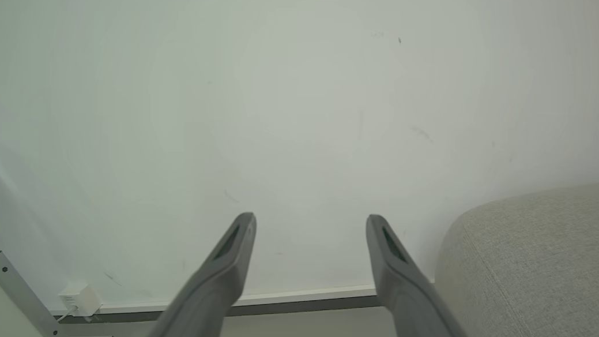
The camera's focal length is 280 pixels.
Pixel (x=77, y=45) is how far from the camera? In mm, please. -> The camera is 591 millimetres from pixel (x=77, y=45).
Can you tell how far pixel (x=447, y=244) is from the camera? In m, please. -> It's 0.432 metres away.
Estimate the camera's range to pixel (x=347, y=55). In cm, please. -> Roughly 50.9 centimetres.
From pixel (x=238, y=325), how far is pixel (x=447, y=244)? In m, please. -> About 0.615 metres apart.
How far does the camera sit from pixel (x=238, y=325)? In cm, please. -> The depth is 75.0 centimetres.
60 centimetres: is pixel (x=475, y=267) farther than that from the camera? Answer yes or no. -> no
